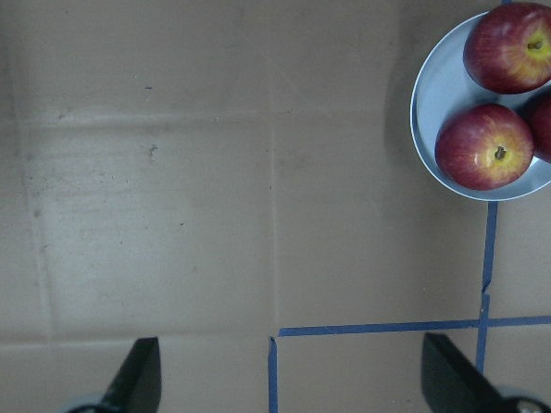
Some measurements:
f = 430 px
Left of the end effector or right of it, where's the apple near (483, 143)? right
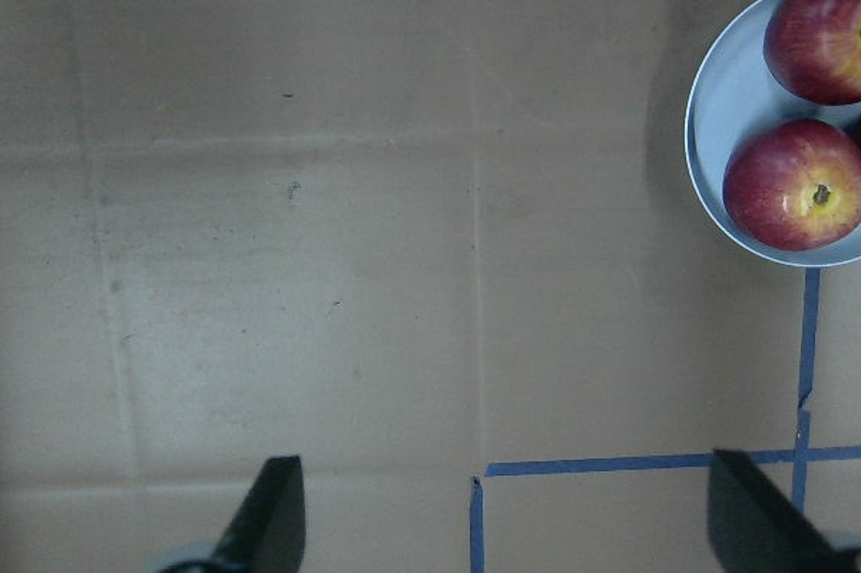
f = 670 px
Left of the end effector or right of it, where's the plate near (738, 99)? right
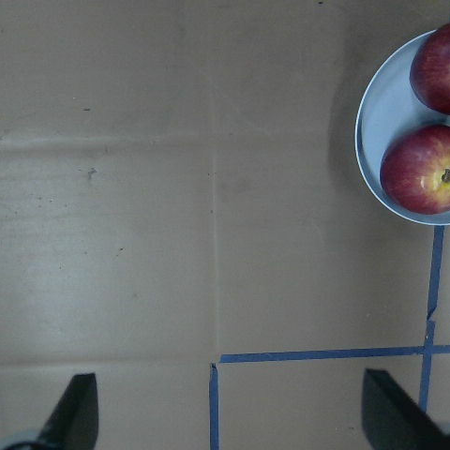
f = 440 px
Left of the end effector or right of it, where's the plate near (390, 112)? right
